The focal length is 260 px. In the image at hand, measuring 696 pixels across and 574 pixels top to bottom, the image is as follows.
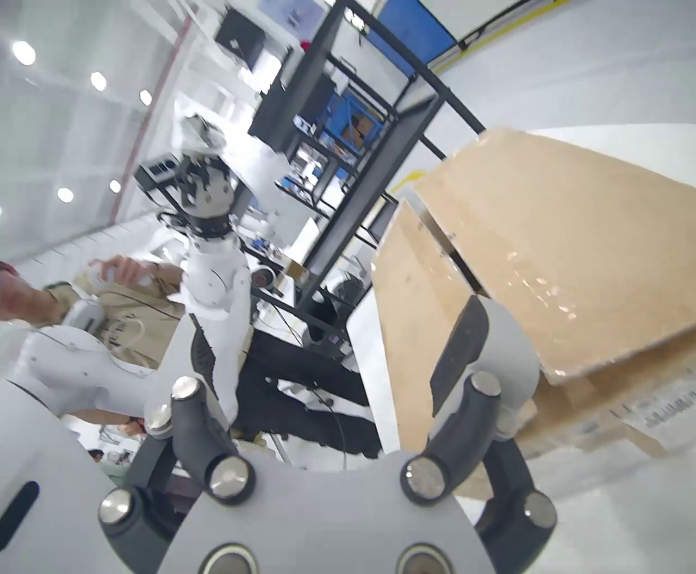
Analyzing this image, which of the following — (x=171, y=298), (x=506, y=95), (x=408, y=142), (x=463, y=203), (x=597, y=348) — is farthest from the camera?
(x=506, y=95)

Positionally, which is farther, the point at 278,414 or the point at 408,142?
the point at 278,414

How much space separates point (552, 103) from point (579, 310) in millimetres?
1862

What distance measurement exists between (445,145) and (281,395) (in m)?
2.201

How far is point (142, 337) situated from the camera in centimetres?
81.0

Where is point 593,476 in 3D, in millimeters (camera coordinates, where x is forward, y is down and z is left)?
(211, 155, -228)

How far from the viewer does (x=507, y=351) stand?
0.255 feet

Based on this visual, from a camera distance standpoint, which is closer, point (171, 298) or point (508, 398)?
point (508, 398)

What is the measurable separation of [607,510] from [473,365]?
278 millimetres

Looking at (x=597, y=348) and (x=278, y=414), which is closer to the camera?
(x=597, y=348)

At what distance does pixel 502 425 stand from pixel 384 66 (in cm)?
478.6

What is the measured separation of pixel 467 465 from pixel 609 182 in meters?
0.205

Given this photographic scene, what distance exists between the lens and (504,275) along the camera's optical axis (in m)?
0.174

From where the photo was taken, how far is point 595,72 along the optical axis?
1.088 m

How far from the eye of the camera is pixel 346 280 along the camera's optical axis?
1.801 meters

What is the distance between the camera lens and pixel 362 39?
3306mm

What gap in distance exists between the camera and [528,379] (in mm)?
76

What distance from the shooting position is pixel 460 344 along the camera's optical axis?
0.091 metres

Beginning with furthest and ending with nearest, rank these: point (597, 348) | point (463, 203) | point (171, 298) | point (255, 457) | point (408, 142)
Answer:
point (171, 298), point (408, 142), point (463, 203), point (597, 348), point (255, 457)

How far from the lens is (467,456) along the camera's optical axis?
62mm

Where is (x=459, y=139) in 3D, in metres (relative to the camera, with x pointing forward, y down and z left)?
(1.906, -1.196, -0.958)

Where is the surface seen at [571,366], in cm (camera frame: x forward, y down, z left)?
(12.2, 3.3, -11.6)

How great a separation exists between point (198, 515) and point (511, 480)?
0.266ft
